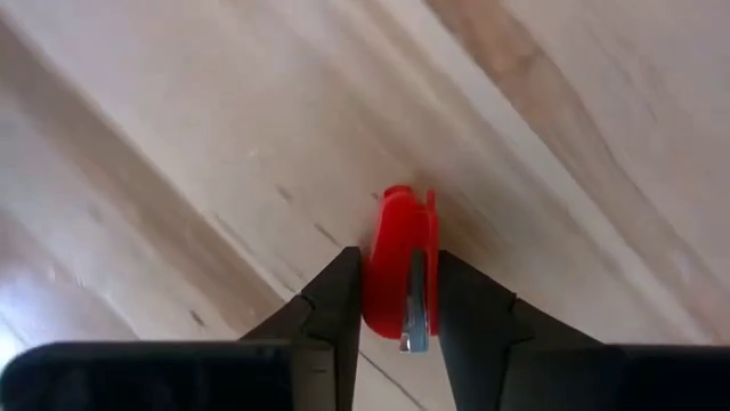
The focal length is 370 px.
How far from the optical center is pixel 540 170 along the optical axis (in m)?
0.096

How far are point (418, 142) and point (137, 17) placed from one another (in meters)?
0.077

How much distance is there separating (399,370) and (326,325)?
55 millimetres

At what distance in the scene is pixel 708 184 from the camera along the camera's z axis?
0.313 ft

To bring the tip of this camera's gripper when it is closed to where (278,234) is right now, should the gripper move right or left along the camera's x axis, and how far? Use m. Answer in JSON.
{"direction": "left", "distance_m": 0.034}

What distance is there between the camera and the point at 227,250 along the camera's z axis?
0.337 feet

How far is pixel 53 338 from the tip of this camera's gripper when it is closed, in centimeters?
10.6

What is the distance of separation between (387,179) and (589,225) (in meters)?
0.056

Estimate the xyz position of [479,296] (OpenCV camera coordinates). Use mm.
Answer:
(23, 18, 76)

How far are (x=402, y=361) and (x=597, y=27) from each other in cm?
10.1

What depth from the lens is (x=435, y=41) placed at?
9.1 cm

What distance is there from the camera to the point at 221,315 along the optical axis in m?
0.106

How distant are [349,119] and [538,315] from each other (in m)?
0.062

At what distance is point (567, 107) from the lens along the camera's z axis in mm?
93

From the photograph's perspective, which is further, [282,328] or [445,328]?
[445,328]

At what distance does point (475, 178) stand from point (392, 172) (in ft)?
0.071

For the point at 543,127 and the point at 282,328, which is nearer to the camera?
the point at 282,328

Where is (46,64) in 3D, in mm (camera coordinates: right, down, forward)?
(-83, -37, 95)

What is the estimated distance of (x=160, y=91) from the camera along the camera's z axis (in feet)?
0.312

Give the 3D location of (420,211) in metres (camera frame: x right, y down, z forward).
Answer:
(0.013, 0.001, 0.091)

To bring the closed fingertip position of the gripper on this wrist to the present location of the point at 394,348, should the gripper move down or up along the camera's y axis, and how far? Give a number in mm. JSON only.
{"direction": "down", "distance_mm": 21}

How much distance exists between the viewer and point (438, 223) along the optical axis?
0.325ft

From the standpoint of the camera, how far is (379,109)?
0.094 meters

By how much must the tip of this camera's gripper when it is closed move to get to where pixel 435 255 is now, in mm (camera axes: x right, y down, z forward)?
(7, -8, -18)

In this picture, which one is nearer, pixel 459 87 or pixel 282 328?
pixel 282 328
